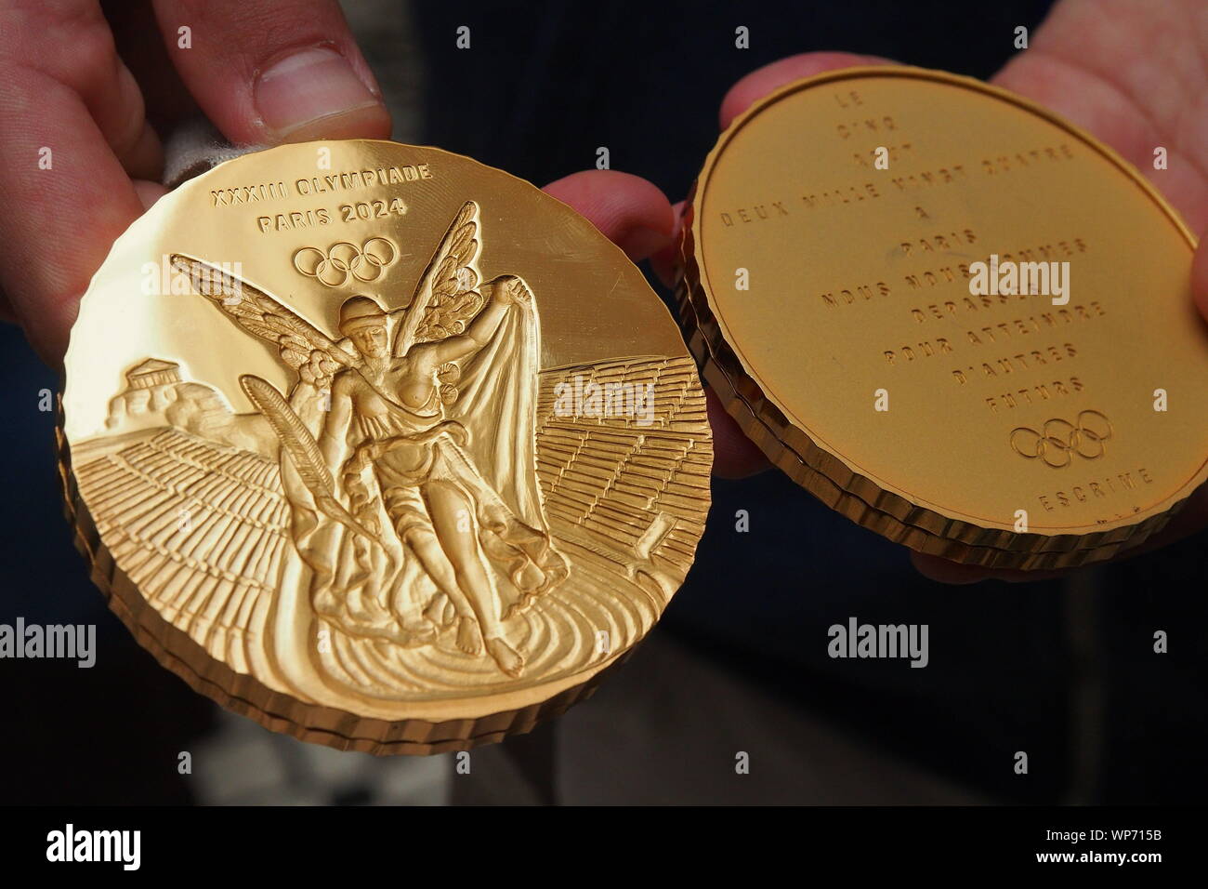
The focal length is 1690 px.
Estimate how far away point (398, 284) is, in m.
0.229
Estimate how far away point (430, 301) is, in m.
0.229
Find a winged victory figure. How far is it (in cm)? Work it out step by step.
Pixel: (409, 455)
Opposite edges: (375, 298), (463, 651)
Span in the image = √((463 − 375)² + (651 − 298)²) = 364 px
Real span ≈ 4.7 cm
Depth = focal length × real span ÷ span in the image = 1690 × 4.7 ÷ 364 = 21.8 cm
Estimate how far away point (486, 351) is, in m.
0.226
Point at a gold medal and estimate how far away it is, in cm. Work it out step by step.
Pixel: (382, 445)
Opposite edges: (77, 320), (687, 571)
Span in the image = √((687 − 77)² + (571 − 320)²) = 660 px
Real span ≈ 8.4 cm
Depth = focal length × real span ÷ span in the image = 1690 × 8.4 ÷ 660 = 21.5 cm
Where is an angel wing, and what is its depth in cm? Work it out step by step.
Pixel: (269, 321)
Opposite edges: (172, 256), (338, 369)
Span in the image = √((338 − 172)² + (369 − 256)²) = 201 px
Real span ≈ 2.6 cm
Depth = focal length × real span ÷ span in the image = 1690 × 2.6 ÷ 201 = 21.9 cm
